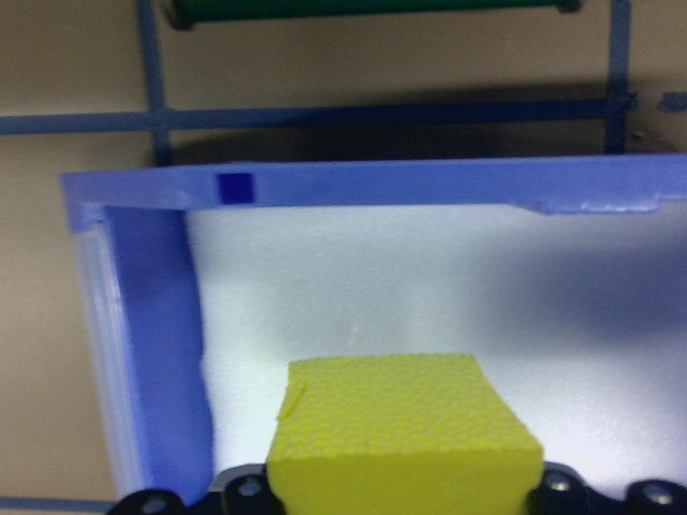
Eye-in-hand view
Q: The yellow block seen at 402,433 is how far from the camera? In centimetres, please. Roughly is fine. Spell it out.
A: twelve centimetres
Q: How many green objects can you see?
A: There is one green object, partly visible at the top.
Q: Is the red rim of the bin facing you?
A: The bin's rim is blue, not red.
Q: What's the distance from my viewpoint to the point at 52,261? In centimetres, please. Roughly is fine. Spell it out.
A: twenty-nine centimetres
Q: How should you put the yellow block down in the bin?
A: Lower it to the bottom, then open gently.
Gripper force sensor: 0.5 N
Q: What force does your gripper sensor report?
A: 0.5 N
